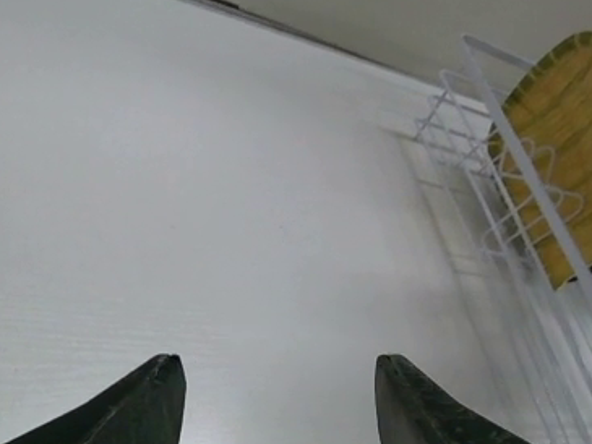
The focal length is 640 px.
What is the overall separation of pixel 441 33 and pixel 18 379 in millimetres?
645

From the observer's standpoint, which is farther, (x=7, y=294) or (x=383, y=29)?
(x=383, y=29)

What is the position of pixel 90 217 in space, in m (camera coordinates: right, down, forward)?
(-0.131, -0.002, 0.406)

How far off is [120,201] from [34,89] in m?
0.105

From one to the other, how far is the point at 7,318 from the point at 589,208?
47.1 centimetres

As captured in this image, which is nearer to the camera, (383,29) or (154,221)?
(154,221)

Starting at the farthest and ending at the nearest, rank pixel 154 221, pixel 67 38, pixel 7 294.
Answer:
pixel 67 38 > pixel 154 221 > pixel 7 294

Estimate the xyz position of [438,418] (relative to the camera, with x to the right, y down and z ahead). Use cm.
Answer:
(2.2, 3.1, 9.6)

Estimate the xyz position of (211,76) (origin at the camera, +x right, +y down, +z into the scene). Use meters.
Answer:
(-0.073, -0.125, 0.571)

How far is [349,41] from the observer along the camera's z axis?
75.9 centimetres

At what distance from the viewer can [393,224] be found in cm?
56.7

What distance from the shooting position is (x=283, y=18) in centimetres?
71.2

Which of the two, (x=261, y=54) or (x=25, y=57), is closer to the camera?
(x=25, y=57)

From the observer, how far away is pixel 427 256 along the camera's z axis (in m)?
0.562

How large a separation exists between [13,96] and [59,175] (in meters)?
0.071

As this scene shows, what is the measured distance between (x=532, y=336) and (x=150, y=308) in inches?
14.15

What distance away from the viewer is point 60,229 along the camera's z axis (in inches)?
15.31

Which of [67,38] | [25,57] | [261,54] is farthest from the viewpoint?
[261,54]

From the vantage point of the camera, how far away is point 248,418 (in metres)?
0.367

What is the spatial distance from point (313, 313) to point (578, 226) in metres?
0.274

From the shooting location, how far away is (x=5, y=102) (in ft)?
1.418

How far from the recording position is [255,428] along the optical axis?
0.365 m

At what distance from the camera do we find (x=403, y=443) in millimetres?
110
